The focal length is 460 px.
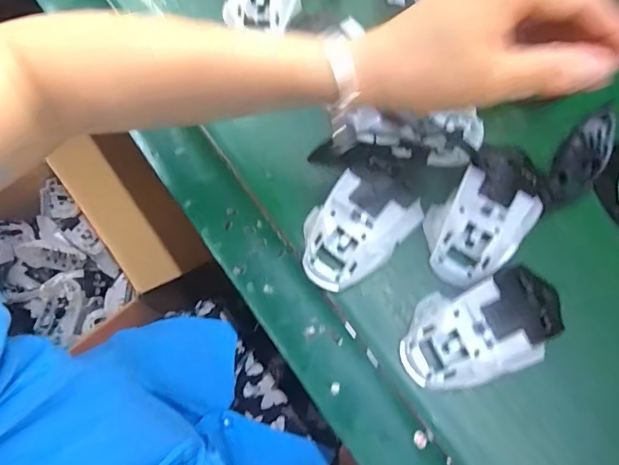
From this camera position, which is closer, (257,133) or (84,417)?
(84,417)

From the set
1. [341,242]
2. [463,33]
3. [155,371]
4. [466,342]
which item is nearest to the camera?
[463,33]

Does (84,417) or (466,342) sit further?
(466,342)

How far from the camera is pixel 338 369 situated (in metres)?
0.34

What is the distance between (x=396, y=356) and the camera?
33.7 centimetres

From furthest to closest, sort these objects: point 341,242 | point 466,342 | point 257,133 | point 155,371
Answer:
point 155,371
point 257,133
point 341,242
point 466,342

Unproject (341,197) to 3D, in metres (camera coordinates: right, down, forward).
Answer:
(0.024, -0.026, 0.341)

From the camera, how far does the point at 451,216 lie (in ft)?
1.11

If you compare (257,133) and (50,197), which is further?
(50,197)

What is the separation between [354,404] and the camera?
1.085 feet

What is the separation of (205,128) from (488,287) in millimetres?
252

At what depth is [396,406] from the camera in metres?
0.33

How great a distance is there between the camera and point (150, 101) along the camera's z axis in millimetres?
271

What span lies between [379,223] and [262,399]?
0.25m

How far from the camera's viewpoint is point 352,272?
0.34m

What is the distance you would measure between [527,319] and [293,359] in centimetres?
16.5

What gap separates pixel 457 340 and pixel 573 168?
0.17m

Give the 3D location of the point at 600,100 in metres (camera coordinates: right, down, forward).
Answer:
(0.240, -0.109, 0.381)

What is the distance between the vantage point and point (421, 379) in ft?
1.08

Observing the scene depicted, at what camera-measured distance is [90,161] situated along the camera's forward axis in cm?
81.6

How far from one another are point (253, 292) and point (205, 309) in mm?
227

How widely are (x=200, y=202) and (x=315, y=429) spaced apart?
0.26 metres

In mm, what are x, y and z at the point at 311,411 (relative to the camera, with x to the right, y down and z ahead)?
(3, 182, 470)
